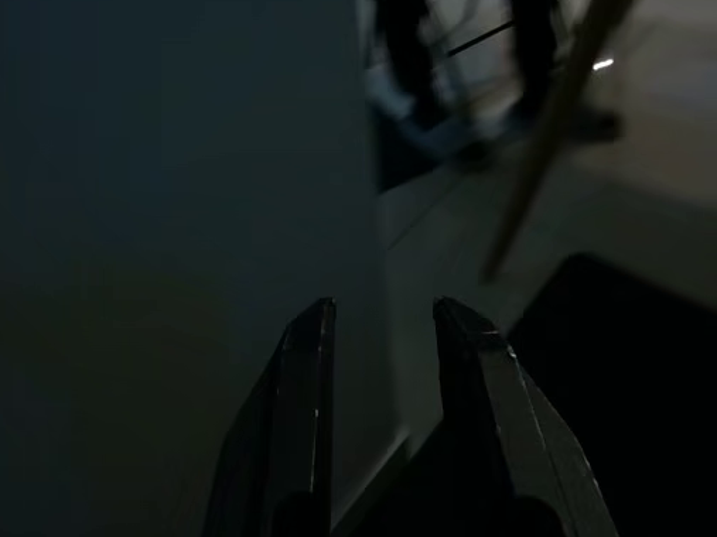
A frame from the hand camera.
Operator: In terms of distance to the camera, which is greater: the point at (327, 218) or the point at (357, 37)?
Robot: the point at (327, 218)
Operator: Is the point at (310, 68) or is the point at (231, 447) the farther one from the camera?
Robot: the point at (310, 68)
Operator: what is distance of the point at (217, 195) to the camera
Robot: 32.6 centimeters
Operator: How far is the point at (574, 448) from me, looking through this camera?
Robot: 7.7 centimeters
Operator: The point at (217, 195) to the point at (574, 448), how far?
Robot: 28.1 centimeters
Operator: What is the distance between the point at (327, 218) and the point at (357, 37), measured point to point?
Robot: 13.2 centimeters
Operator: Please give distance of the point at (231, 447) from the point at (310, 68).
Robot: 30.0 centimeters
